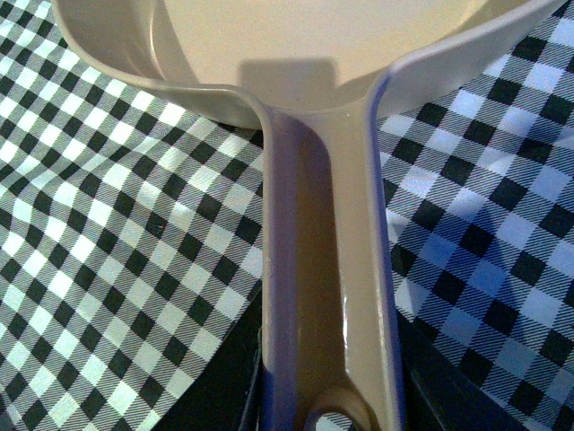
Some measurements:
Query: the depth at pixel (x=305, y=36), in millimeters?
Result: Pixel (x=305, y=36) sits about 168mm away.
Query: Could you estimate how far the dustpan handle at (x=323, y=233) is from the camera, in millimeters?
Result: 94mm, roughly.
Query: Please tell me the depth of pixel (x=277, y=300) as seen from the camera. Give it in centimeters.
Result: 8.0cm or so.
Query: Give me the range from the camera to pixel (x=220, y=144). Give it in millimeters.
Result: The camera is 171mm from pixel (x=220, y=144).
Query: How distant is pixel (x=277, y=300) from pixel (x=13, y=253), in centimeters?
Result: Just about 17.6cm.
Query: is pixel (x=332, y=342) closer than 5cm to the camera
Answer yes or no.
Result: no
